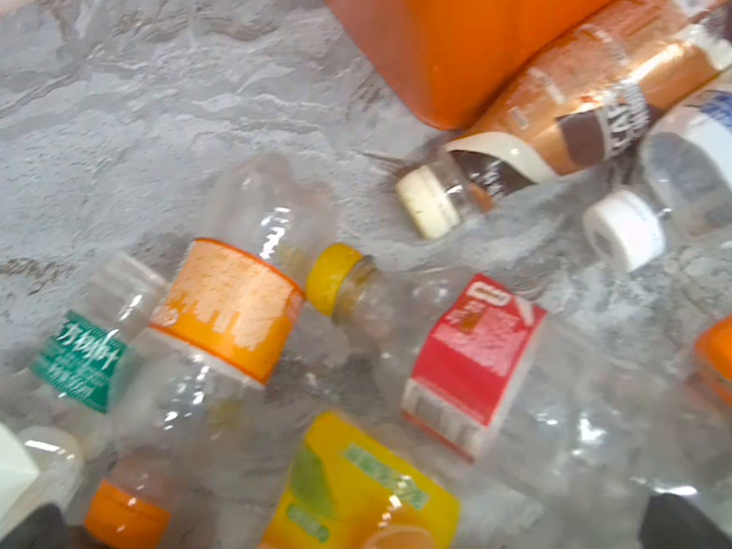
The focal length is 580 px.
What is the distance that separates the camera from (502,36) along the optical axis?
255 mm

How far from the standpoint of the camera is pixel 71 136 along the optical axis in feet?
1.19

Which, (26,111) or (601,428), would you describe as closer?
(601,428)

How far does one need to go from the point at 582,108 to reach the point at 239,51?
0.22 metres

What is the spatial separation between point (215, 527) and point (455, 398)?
0.405 feet

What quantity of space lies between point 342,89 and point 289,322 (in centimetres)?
15.0

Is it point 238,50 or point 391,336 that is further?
point 238,50

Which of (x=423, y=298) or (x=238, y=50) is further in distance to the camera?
(x=238, y=50)

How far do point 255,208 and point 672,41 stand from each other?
7.53 inches

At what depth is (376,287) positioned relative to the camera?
24.5 cm

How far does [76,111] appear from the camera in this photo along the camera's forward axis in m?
0.37

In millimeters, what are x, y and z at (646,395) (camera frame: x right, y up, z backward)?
(93, -36, -201)

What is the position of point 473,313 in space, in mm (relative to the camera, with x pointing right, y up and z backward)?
(39, -12, -216)

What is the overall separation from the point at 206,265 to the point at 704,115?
0.681 ft

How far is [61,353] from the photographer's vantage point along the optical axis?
9.69 inches

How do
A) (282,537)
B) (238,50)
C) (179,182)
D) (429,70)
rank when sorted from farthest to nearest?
(238,50)
(179,182)
(429,70)
(282,537)

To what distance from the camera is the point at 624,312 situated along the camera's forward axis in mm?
264

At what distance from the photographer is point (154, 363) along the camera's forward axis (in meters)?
0.23

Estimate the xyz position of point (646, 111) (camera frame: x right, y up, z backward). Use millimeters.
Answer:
(123, 67, -251)

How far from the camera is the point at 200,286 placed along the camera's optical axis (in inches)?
9.29

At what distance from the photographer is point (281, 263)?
0.805 feet

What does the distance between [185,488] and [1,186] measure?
23.2 cm

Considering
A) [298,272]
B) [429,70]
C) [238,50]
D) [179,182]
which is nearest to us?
[298,272]
